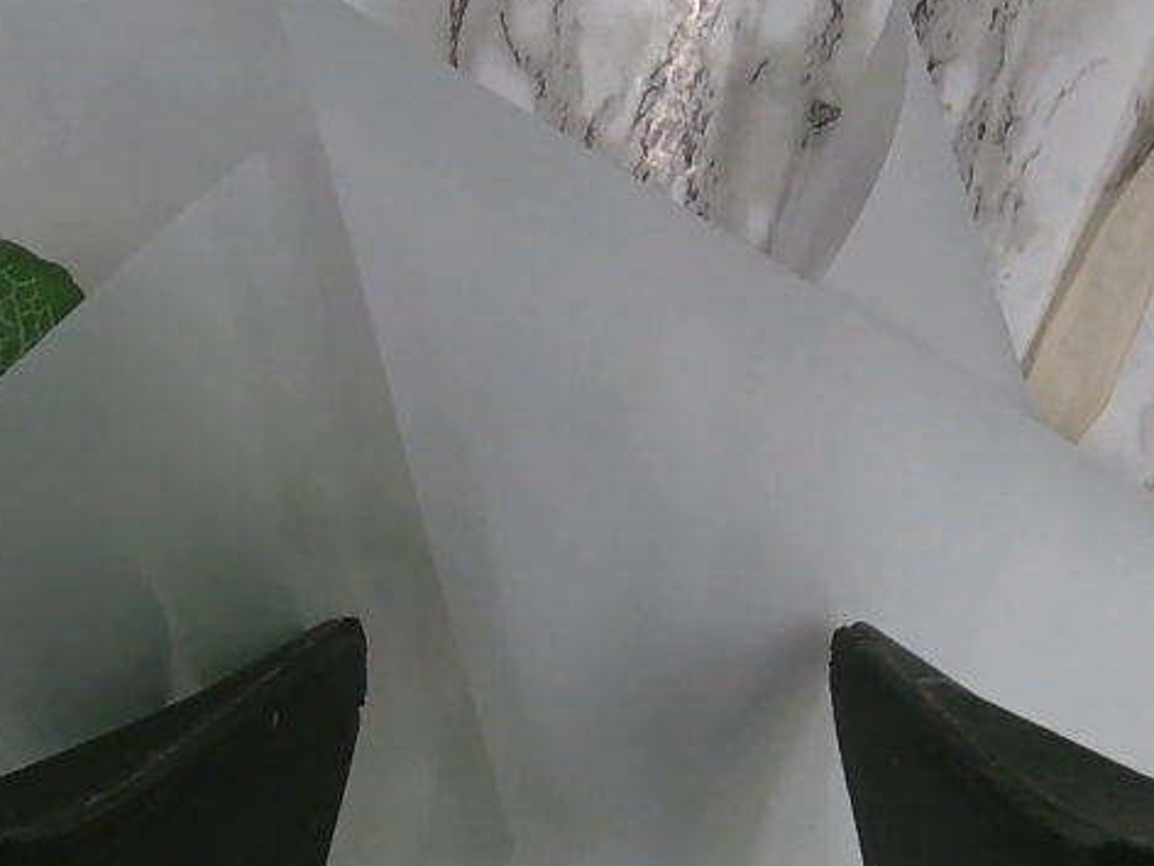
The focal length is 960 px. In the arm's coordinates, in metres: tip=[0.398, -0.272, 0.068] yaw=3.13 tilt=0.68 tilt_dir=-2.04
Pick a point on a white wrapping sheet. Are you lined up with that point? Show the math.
White wrapping sheet: at (424, 377)
Where the gripper would land if lowered straight down: (593, 643)
Offset right in the image ≈ -0.025 m
Offset up in the image ≈ 0.044 m
Image right, in the arm's axes = (cos(yaw), sin(yaw)) = (cos(3.13), sin(3.13)) = (-1.000, 0.012)
Image up, in the arm's axes = (-sin(yaw), cos(yaw)) = (-0.012, -1.000)
Move = offset right * image right + offset up * image up = -0.025 * (-1.000, 0.012) + 0.044 * (-0.012, -1.000) = (0.024, -0.044) m
Target = tip + move = (0.398, -0.272) + (0.024, -0.044) = (0.422, -0.316) m
Distance to move = sqrt(0.024^2 + (-0.044)^2) = 0.050 m
Lined up (within 0.02 m)? 0.050 >= 0.02, so no
